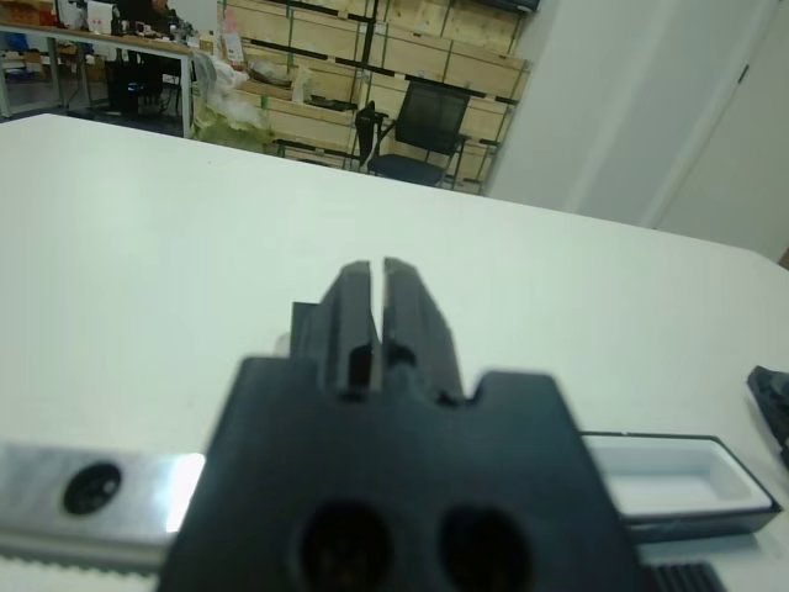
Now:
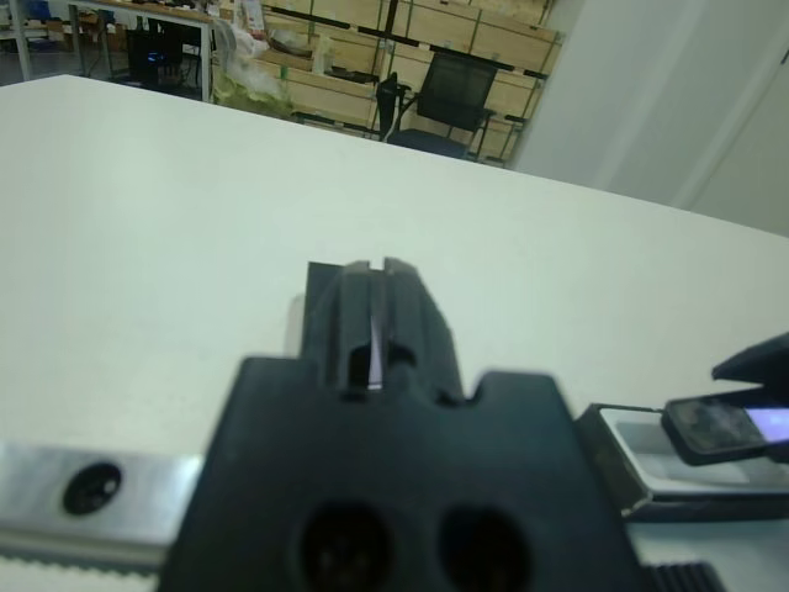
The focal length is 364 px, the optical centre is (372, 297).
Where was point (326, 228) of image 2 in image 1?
[308, 263]
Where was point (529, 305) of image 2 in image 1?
[506, 332]
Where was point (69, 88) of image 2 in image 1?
[50, 127]
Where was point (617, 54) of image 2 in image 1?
[581, 81]
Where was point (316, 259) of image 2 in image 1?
[299, 298]
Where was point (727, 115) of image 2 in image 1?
[689, 133]
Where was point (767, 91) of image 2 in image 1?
[727, 110]
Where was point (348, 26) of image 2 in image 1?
[326, 57]
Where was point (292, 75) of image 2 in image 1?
[272, 104]
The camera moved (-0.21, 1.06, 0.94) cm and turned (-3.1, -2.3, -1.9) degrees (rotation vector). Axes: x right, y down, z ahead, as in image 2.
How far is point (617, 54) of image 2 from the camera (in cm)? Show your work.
Same point in image 1: (581, 81)
Lens distortion: small
Corrected for the turn = (581, 81) rotated by (3.1, 2.3, 1.9) degrees = (617, 55)
Disparity in y = 55 − 54 = 1 px, too small to triangulate
Estimated depth ≈ 208.9 cm
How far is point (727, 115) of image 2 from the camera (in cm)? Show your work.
Same point in image 1: (689, 133)
Lens distortion: too large to triangulate
Estimated depth ≈ 206.6 cm
